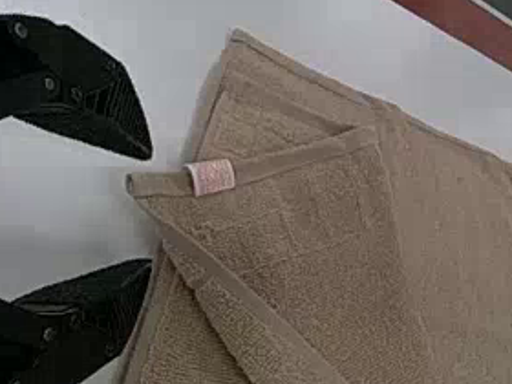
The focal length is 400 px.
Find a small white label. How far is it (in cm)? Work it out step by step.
Location: (214, 170)
Opposite edges: (192, 180), (233, 172)
Span in the image = sqrt((233 - 192)^2 + (180 - 172)^2) = 42 px
Actual span ≈ 2.7 cm
Depth = focal length * actual span / span in the image = 400 * 2.7 / 42 = 25.7 cm
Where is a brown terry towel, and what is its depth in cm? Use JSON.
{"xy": [359, 319], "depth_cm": 26.5}
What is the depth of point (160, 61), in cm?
28.6
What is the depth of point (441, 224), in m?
0.340
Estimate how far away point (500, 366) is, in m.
0.304
